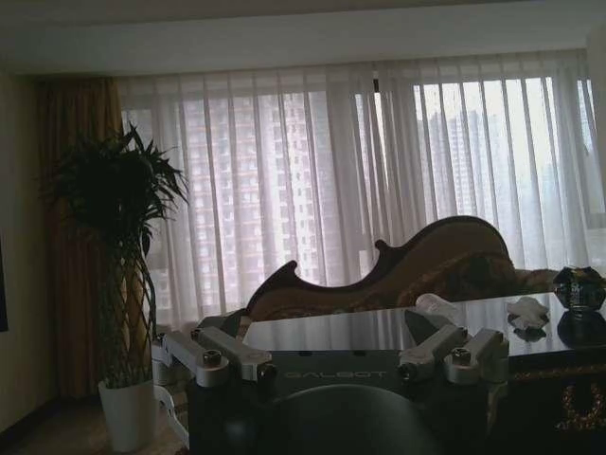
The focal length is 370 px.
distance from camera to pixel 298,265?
2.831m
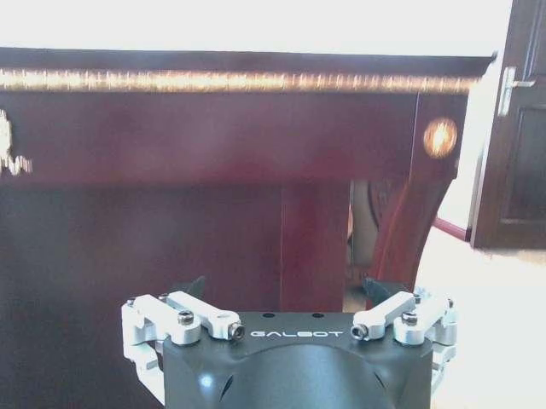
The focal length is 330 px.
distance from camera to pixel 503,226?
2.041m
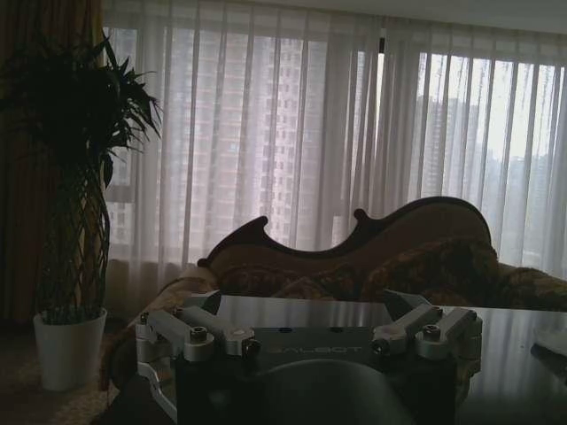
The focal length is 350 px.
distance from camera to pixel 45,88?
1.595m
